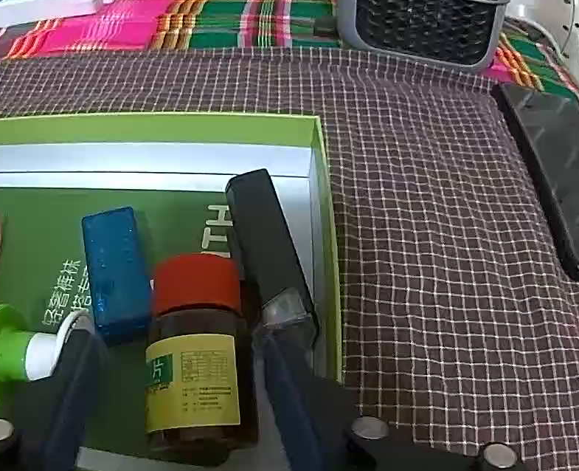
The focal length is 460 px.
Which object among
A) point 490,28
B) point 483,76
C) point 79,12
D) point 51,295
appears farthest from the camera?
point 79,12

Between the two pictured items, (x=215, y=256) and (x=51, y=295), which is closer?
(x=215, y=256)

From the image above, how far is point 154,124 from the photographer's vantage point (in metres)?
0.184

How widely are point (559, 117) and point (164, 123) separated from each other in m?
0.256

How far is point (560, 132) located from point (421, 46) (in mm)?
108

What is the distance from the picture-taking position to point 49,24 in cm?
33.4

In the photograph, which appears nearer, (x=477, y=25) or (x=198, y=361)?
(x=198, y=361)

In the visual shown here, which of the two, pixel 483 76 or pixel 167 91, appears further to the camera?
pixel 483 76

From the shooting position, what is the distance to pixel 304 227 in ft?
0.624

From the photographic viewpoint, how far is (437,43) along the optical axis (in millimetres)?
271

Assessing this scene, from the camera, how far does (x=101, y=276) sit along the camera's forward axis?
14.8cm

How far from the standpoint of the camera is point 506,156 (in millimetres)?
239

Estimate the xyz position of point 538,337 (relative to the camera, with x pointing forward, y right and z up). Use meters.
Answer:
(0.166, 0.107, -0.041)

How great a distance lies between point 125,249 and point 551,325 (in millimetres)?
178

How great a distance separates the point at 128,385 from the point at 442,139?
206mm

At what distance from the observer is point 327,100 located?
0.257 m

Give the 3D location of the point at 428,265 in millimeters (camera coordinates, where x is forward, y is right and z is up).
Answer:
(185, 59, -12)

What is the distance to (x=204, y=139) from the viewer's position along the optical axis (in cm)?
19.1

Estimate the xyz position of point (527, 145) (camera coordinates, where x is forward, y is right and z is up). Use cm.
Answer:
(24.0, 14.5, 5.1)

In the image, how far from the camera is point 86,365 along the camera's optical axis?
0.095m

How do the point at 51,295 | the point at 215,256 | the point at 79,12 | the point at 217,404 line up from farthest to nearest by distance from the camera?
1. the point at 79,12
2. the point at 51,295
3. the point at 215,256
4. the point at 217,404

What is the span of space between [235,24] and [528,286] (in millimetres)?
278

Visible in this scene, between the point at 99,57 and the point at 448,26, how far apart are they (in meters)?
0.239
